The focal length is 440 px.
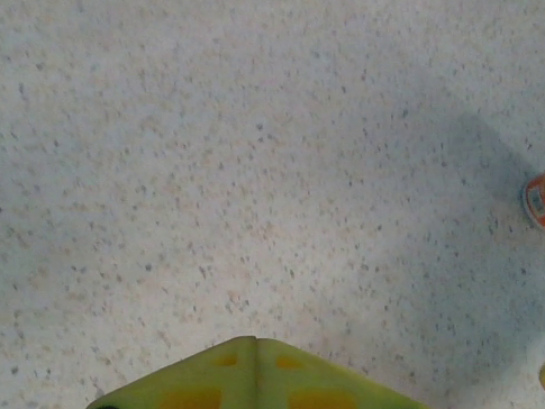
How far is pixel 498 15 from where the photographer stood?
38.5 centimetres

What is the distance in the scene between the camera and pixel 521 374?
0.259 metres

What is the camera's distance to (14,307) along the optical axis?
0.198 meters

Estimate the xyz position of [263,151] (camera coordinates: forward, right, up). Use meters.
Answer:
(0.268, -0.006, 0.033)

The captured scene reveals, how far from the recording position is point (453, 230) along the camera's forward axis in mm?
284

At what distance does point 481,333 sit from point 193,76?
23.3 cm

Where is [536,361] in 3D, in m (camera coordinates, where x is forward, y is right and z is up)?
(0.265, 0.156, -0.093)

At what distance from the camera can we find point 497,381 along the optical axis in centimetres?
25.3

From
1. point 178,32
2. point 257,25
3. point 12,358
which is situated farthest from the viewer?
point 257,25

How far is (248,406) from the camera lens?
6.3cm

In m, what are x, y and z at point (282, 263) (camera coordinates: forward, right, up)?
(0.244, 0.005, -0.033)

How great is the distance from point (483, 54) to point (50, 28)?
0.323 metres

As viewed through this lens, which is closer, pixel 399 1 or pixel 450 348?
pixel 450 348

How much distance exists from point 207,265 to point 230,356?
6.16 inches

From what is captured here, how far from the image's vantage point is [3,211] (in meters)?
0.212

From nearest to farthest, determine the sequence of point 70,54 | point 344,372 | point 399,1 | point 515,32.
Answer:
1. point 344,372
2. point 70,54
3. point 399,1
4. point 515,32

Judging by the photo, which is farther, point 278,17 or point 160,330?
point 278,17

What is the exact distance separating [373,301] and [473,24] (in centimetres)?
26.2

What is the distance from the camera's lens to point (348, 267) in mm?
254

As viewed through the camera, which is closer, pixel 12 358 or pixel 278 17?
pixel 12 358

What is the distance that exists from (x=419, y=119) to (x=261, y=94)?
115 mm

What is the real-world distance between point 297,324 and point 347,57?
7.59 inches

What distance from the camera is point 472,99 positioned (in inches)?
13.22
